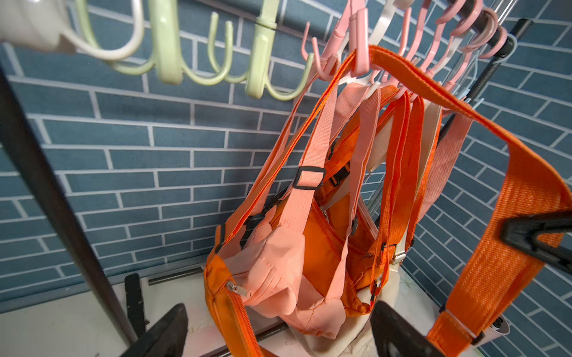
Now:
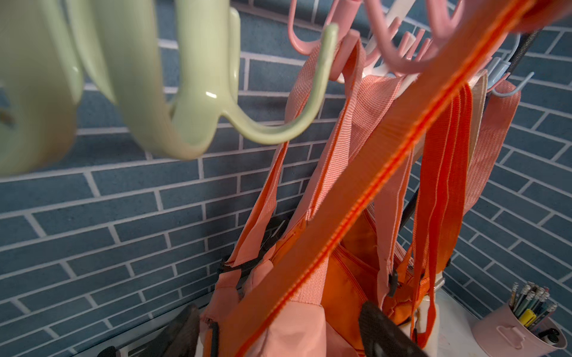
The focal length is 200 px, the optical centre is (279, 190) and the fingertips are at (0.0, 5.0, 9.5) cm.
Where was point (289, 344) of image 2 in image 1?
[278, 254]
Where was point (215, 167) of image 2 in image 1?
[237, 140]
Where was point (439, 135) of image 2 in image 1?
[398, 126]
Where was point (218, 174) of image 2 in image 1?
[238, 147]
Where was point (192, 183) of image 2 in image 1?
[218, 150]
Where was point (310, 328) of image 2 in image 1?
[294, 246]
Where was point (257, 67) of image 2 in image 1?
[279, 68]
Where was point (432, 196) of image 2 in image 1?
[391, 170]
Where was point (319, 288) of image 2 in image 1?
[303, 222]
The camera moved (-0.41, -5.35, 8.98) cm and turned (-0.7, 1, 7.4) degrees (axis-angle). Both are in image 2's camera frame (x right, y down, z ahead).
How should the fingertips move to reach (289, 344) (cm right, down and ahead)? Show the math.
Same point in image 1: (278, 254)
Lens distortion: small
Without the rotation = (278, 254) rotated by (0.7, -1, -7.4) degrees = (283, 251)
Shift in y = 251 - 344 = -93 px
Pixels from centre = 251 - 190 = 61 px
Depth = (focal length * move down - pixels from centre * move ahead) / shift = (200 * (-5.35) - 61 * 8.98) / (-93) = (-1070 - 547.78) / (-93) = -1617.78 / (-93) = 17.4 cm
Right of the camera: about 0.8 cm
Down from the camera: about 12.5 cm
From the fingertips = (right, down, depth) - fingertips = (0.8, 12.5, 17.4) - (0.0, 5.0, 9.5) = (0.8, 7.5, 7.9) cm
Between the fingers? no
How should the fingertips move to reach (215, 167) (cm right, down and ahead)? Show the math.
Same point in image 1: (237, 140)
Lens distortion: small, but non-square pixels can throw off triangulation
Depth: about 31.5 cm
Right of the camera = (x - centre x) * depth / focal length = (215 - 279) * 31.5 / 200 = -10.1 cm
Down from the camera = (y - centre y) * depth / focal length = (167 - 190) * 31.5 / 200 = -3.6 cm
From the fingertips = (right, down, depth) - fingertips = (-10.1, -3.6, 31.5) - (0.0, 5.0, 9.5) = (-10.1, -8.6, 22.0) cm
Between the fingers? no
